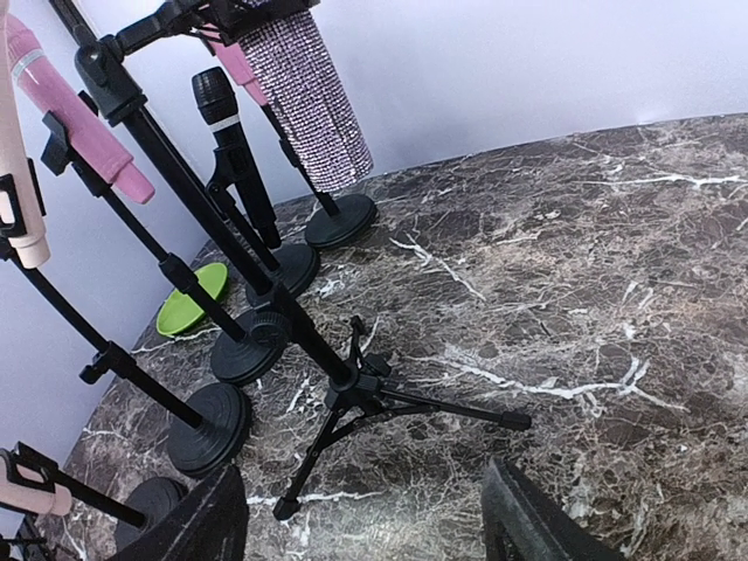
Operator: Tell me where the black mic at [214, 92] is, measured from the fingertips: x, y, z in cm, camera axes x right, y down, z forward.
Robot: (-16.2, -25.7, 28.9)
